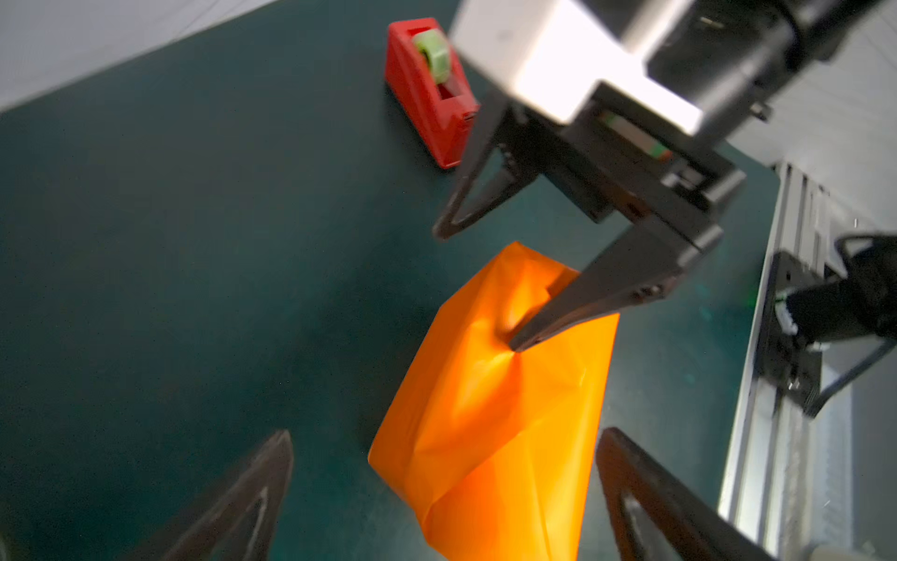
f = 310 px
* **the paper at 494,412 left or right of hand:** Right.
* **the red tape dispenser at 430,92 separation from fingertips:** 326 millimeters.
* **forward distance from the fingertips along the approach axis to the paper at 494,412:** 35 millimeters.
